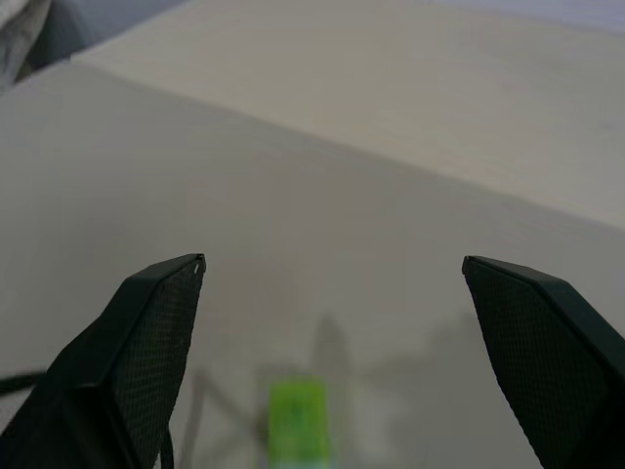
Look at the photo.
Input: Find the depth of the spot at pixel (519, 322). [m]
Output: about 0.078 m
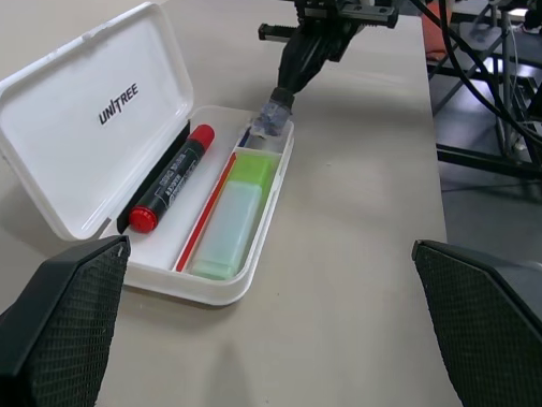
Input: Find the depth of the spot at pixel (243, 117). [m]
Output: about 0.360 m
